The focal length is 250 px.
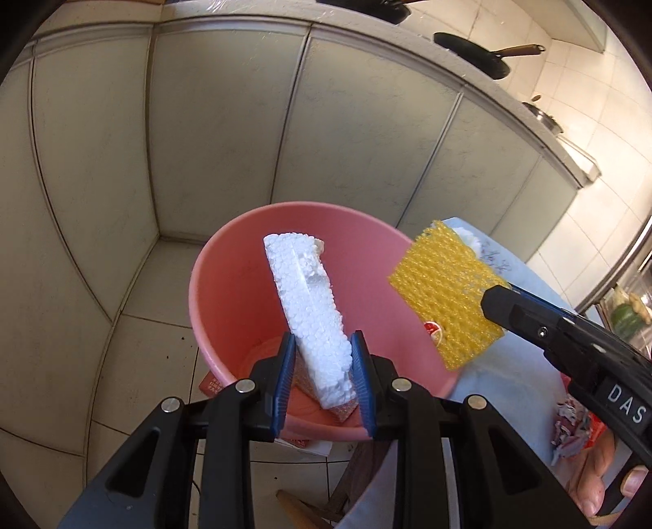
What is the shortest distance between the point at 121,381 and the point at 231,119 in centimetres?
70.5

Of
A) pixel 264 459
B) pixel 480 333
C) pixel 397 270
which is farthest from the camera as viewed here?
pixel 264 459

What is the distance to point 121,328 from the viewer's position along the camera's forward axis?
0.52 meters

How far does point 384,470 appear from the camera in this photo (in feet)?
0.44

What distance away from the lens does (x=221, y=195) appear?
650 mm

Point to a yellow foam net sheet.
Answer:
(443, 293)

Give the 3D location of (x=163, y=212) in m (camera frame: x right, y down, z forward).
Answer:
(-0.508, -0.204, 0.662)

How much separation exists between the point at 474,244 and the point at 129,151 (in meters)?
0.73

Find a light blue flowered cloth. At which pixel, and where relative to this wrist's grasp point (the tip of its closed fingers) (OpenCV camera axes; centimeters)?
(509, 386), offset (17.5, 6.9, 4.3)

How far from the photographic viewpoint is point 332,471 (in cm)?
46.2

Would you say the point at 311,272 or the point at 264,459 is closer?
the point at 311,272

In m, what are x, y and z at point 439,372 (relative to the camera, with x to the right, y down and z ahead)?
(0.089, 0.075, 0.170)

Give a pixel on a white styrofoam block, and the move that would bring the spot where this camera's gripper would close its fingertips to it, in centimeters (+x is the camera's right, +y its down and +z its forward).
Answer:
[309,309], offset (-0.7, -1.8, -0.4)

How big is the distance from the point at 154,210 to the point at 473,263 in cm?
84.0

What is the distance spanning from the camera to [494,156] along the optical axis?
0.57 m

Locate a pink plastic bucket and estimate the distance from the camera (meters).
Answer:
[228,285], 0.212 meters

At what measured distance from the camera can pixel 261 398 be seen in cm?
7.6

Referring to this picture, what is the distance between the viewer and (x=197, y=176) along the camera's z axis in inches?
23.37

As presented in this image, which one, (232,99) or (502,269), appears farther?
(232,99)

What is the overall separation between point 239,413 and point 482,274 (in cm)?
13.0

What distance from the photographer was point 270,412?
2.78 inches
